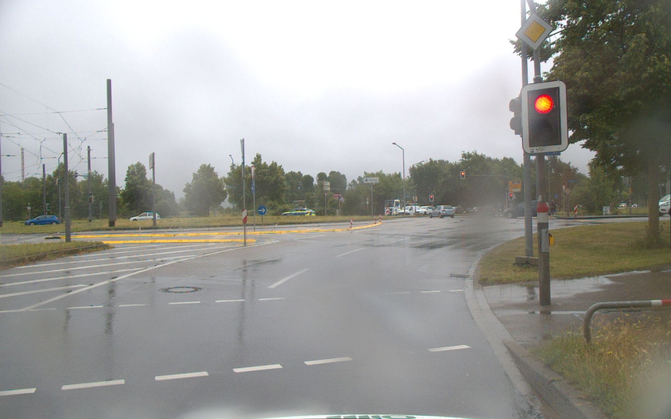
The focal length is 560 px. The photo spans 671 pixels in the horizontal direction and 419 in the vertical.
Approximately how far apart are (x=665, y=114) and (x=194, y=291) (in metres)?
15.2

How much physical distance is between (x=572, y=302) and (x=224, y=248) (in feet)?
41.4

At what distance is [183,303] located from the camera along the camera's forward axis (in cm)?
863

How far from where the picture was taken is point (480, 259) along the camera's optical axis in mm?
14190

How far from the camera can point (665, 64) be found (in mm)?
13977

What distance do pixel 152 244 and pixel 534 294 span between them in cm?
1521

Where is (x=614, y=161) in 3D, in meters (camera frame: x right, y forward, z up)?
(12.11, 25.01, 1.88)

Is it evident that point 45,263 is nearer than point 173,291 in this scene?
No

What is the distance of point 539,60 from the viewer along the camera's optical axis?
28.0 ft

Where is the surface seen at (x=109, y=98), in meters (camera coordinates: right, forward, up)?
(-14.09, 34.29, 6.25)

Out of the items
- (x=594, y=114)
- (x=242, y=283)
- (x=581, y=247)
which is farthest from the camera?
(x=242, y=283)

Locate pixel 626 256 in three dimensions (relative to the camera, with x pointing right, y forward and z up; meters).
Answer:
(7.55, 14.91, -1.26)

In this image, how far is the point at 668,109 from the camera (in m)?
16.3

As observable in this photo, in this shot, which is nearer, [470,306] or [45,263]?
[470,306]

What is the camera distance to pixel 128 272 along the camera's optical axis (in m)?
12.6

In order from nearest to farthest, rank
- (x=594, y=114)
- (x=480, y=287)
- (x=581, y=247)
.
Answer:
(x=480, y=287) → (x=594, y=114) → (x=581, y=247)

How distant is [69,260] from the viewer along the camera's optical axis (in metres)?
15.1

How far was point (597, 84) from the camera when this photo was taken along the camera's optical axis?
16500 millimetres

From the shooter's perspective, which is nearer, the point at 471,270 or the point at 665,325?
the point at 665,325

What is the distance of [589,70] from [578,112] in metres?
1.25

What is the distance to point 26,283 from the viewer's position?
35.3ft

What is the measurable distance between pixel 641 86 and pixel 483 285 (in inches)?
301

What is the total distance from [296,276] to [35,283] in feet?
16.5
